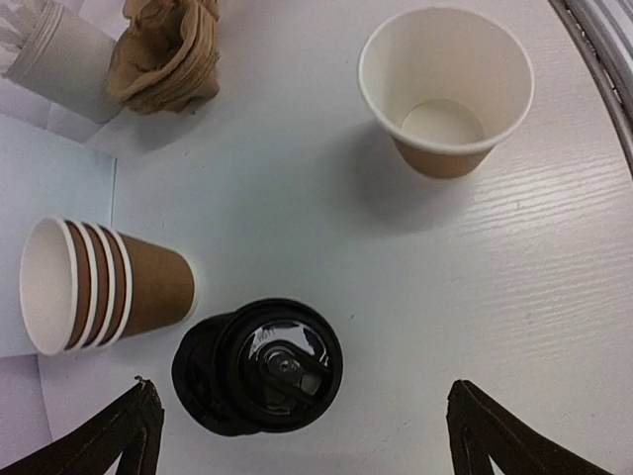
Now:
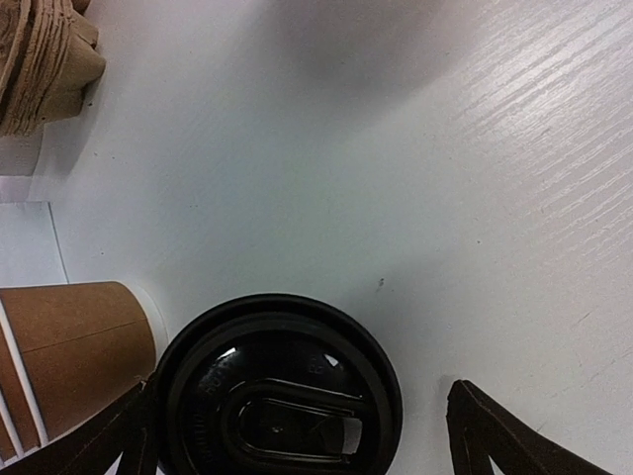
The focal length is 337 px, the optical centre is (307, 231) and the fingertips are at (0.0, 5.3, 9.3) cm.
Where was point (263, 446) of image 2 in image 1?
[275, 373]
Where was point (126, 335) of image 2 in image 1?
[182, 290]
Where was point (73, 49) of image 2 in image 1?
[208, 77]
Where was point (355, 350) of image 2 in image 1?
[332, 344]
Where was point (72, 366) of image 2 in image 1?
[151, 300]
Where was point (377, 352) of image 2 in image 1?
[338, 349]
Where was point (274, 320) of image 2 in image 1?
[301, 315]
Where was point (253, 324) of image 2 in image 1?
[290, 314]
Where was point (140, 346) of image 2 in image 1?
[187, 299]
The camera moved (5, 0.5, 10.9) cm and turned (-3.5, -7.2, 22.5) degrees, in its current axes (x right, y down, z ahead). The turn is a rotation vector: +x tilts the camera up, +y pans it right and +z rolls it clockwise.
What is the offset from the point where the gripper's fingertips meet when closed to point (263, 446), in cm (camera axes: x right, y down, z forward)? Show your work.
In image 1: (275, 373)
Lens distortion: too large to triangulate
Depth by eye ≈ 9.4 cm
Right of the camera ≈ -1.4 cm
Down from the camera ≈ 7.1 cm
From the fingertips = (right, down, depth) − fingertips = (-1.4, 7.1, 9.4) − (0.0, 5.3, 9.3) = (-1.4, 1.8, 0.1) cm
Would the fingertips close on that exact spot? maybe
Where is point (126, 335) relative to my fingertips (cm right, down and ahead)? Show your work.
In image 1: (182, 290)
Lens distortion: too large to triangulate
Depth by eye ≈ 15.4 cm
Right of the camera ≈ -9.5 cm
Down from the camera ≈ 5.5 cm
From the fingertips = (right, down, depth) − fingertips = (-9.5, 5.5, 15.4) − (0.0, 5.3, 9.3) = (-9.5, 0.2, 6.1) cm
Would the fingertips close on that exact spot? no
